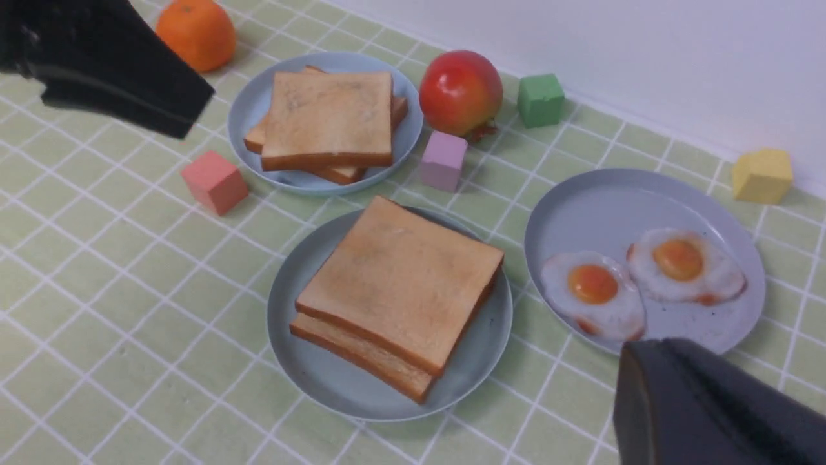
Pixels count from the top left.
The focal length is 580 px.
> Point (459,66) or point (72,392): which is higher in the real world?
The one that's higher is point (459,66).
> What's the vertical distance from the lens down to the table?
The lens's height over the table is 16.1 in.
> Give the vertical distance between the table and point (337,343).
Relative to the table, the height of point (337,343) is 0.7 in.
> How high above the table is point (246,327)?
Measured up from the table, point (246,327) is at 0.0 in.
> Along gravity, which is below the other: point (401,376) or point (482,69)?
Of point (401,376) and point (482,69), point (401,376) is lower.
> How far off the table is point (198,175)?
Point (198,175) is 1.3 in above the table.
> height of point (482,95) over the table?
Relative to the table, the height of point (482,95) is 2.4 in.
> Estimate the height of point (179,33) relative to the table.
Measured up from the table, point (179,33) is at 2.1 in.
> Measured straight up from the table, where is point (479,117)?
Measured up from the table, point (479,117) is at 1.6 in.
